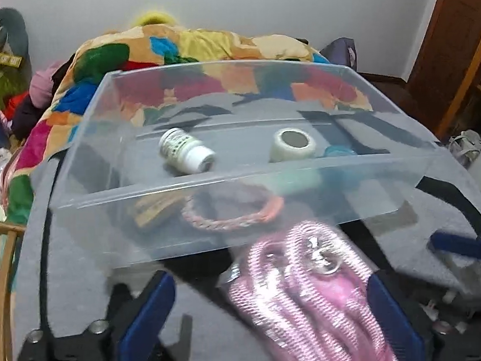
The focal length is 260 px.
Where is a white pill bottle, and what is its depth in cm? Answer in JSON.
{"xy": [185, 150], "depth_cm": 18.9}
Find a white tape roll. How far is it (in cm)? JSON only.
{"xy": [292, 144], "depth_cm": 22.8}
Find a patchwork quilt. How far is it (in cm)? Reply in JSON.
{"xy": [204, 45], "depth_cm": 67.7}
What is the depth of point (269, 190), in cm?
13.5
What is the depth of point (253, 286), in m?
0.136
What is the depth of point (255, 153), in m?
0.242
